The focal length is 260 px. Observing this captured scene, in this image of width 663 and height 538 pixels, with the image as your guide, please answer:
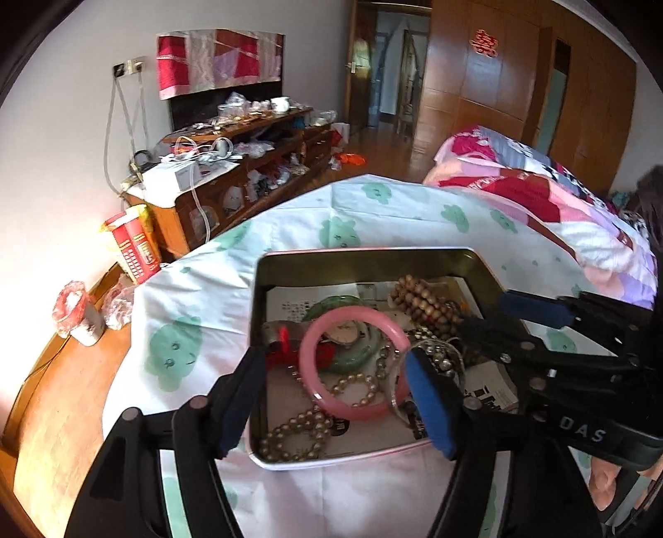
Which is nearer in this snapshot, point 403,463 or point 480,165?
point 403,463

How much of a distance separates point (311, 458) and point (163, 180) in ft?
3.24

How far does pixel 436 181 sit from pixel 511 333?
32.88 inches

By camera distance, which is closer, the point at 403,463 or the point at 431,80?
the point at 403,463

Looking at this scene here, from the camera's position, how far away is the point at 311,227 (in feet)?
0.93

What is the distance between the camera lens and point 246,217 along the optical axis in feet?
4.02

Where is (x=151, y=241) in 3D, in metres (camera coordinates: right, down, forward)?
(-0.813, -0.194, 0.912)

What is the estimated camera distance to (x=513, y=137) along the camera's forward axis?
75.05 inches

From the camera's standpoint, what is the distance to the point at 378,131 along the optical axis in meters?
3.33

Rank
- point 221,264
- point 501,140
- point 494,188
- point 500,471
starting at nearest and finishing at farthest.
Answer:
point 500,471
point 221,264
point 494,188
point 501,140

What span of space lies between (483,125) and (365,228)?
112.89 inches

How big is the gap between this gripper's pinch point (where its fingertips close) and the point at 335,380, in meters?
0.05

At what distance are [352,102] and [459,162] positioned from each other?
95.87 inches

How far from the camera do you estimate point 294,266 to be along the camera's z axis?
20.6 centimetres

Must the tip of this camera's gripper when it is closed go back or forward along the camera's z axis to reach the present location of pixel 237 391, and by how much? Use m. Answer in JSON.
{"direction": "back", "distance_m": 0.049}

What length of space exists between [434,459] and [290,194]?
1592mm

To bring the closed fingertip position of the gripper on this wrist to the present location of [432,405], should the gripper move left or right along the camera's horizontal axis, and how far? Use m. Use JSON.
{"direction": "right", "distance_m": 0.036}

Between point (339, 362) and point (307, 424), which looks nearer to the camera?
point (307, 424)

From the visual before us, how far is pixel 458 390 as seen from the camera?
81mm

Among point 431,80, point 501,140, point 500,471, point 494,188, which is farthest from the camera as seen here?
point 431,80

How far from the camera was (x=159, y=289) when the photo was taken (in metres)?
0.21

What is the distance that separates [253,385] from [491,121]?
3.10 meters

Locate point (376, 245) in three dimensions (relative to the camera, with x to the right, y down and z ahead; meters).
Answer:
(0.047, -0.044, 0.281)

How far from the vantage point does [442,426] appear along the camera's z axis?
0.07 m

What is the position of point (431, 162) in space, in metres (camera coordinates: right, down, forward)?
(1.126, -1.421, 2.538)

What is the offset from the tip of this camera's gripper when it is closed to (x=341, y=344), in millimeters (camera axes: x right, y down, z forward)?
(5, 6, 43)

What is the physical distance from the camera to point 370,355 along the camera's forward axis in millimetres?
174
